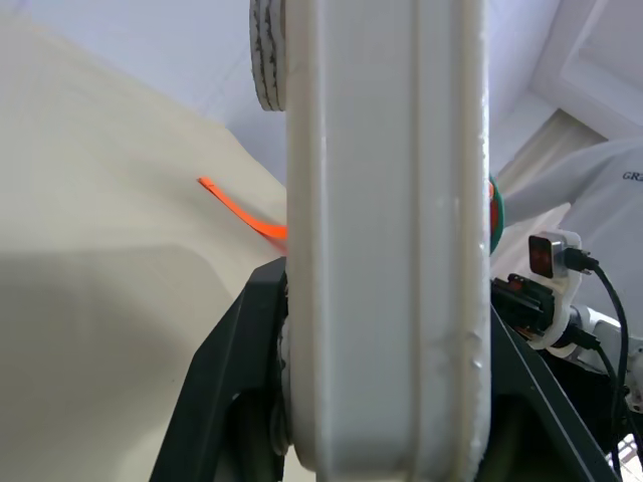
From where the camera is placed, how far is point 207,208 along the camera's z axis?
402 millimetres

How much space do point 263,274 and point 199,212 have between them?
0.318 m

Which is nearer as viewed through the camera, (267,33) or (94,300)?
(267,33)

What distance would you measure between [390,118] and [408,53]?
0.41 inches

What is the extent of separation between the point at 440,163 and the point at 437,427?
0.039 meters

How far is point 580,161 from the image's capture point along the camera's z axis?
83.9 centimetres

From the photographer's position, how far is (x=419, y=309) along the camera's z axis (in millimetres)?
58

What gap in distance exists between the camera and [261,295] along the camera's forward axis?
0.237 ft

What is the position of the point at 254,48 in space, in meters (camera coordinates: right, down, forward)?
(-0.012, -0.036, 0.074)

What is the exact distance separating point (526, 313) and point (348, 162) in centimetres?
34.2

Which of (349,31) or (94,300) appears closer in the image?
(349,31)

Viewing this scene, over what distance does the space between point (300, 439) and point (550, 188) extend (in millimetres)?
959

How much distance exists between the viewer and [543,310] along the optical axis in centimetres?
34.3

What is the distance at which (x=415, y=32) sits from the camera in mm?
60

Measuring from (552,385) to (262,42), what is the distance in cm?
7.7

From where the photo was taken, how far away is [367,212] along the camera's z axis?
59 millimetres

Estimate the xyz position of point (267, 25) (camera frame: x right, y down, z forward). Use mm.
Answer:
(-10, -38, 70)

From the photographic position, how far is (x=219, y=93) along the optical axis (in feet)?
2.693

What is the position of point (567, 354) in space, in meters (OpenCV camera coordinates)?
(0.239, 0.110, 0.381)

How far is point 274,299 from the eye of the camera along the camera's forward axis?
0.071 metres

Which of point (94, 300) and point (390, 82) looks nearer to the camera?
point (390, 82)
